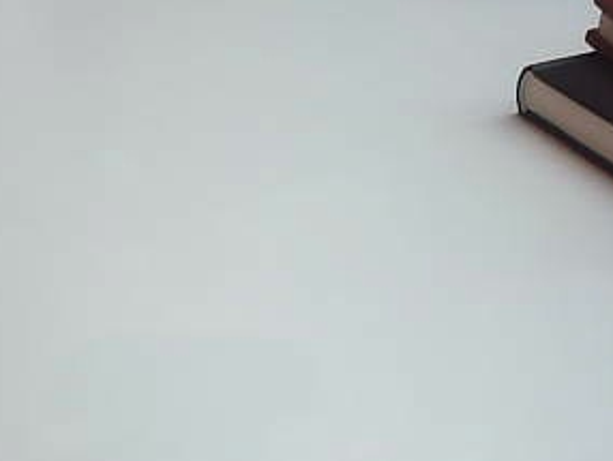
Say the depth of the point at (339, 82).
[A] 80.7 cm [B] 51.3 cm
[B] 51.3 cm
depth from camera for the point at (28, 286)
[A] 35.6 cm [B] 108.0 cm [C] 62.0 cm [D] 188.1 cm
[A] 35.6 cm
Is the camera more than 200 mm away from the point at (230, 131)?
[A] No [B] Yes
[B] Yes
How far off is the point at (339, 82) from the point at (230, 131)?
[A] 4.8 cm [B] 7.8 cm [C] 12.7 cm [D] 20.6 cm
[B] 7.8 cm
